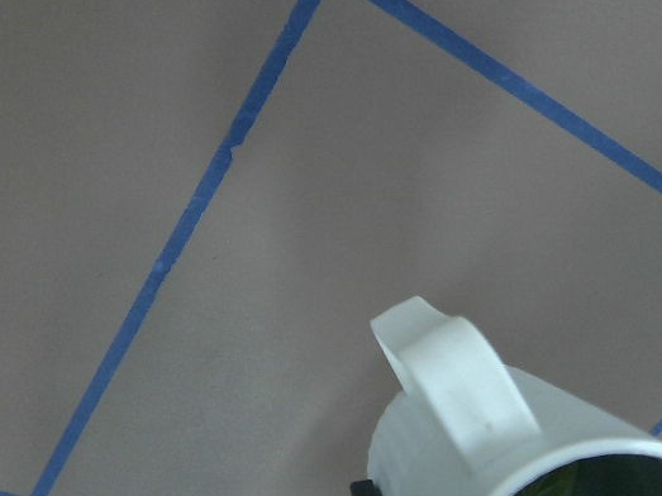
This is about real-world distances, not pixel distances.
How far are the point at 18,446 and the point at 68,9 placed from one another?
10.68 inches

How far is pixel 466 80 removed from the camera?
0.308 m

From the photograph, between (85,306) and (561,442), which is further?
(85,306)

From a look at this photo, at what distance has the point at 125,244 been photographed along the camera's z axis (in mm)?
324

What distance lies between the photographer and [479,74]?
307mm

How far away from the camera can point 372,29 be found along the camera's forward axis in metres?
0.289

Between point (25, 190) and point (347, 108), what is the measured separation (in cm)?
17.0

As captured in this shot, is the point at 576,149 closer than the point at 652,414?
Yes

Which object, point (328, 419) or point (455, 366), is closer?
point (455, 366)

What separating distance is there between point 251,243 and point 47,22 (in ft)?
0.482

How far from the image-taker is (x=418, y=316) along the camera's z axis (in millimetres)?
189

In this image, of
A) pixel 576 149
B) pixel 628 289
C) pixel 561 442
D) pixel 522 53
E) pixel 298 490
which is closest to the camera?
pixel 561 442

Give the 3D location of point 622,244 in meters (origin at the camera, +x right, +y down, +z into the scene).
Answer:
(0.184, -0.002, 0.371)

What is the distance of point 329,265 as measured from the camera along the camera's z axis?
1.141 feet

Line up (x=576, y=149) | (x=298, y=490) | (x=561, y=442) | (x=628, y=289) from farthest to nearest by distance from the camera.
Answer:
(x=298, y=490) → (x=628, y=289) → (x=576, y=149) → (x=561, y=442)

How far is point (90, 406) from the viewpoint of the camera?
1.215 ft

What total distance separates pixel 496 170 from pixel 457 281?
0.243 ft

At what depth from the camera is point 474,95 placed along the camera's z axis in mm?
312

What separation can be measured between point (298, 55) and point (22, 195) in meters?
0.159

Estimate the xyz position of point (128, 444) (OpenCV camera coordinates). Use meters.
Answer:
(-0.133, 0.129, 0.389)

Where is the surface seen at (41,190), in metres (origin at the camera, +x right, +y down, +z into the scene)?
(-0.149, -0.030, 0.304)

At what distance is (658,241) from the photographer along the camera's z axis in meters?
0.373

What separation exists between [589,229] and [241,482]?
29.1 centimetres
